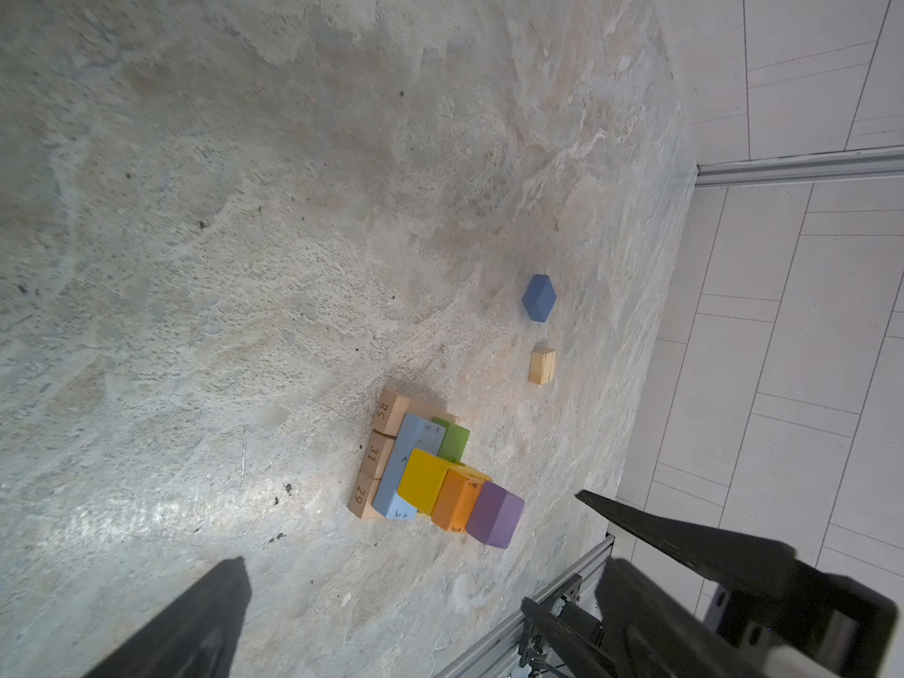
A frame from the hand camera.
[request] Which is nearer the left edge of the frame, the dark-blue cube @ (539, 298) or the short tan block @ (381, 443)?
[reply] the short tan block
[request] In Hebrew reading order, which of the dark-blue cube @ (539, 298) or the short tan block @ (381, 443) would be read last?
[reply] the short tan block
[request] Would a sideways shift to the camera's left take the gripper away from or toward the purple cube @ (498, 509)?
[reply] away from
